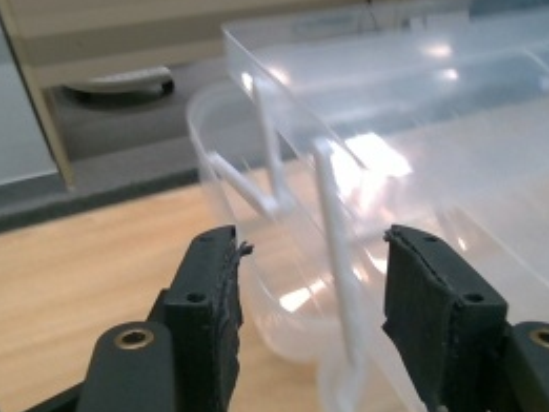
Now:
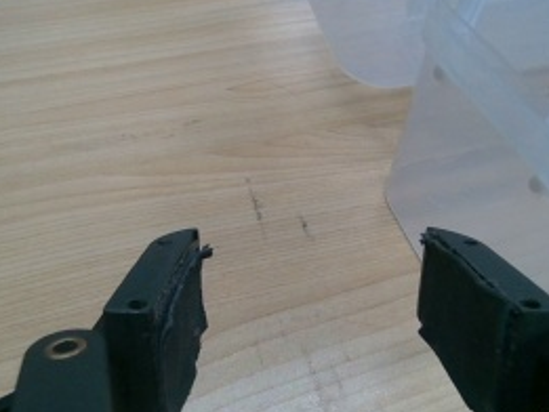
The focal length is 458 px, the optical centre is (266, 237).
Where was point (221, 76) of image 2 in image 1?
hidden
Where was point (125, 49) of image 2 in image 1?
[74, 314]
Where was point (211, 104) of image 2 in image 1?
hidden
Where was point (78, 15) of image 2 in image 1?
[31, 275]
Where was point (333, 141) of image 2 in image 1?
[267, 410]
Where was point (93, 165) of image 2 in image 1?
out of view
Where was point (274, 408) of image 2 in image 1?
out of view
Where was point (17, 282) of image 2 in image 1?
out of view
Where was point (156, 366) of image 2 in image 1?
on the gripper
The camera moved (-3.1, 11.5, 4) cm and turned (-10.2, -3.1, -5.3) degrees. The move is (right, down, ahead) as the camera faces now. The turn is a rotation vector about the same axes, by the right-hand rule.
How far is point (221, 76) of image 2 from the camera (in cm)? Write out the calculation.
Match in image 1: hidden, so can't triangulate
Estimated depth ≈ 30.5 cm
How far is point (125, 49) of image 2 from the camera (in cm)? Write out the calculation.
Match in image 1: (74, 314)
Lens distortion: small
Without the rotation = (74, 314) rotated by (10.2, 3.1, 5.3) degrees = (102, 215)
Shift in y = 215 - 49 = 166 px
Pixels from centre = 215 - 237 = -22 px
Depth = (focal length · move down - pixels from centre · move ahead) / shift = (458 · 11.5 - (-22) · 4) / 166 = (5267 - (-88)) / 166 = 5355 / 166 = 32.3 cm
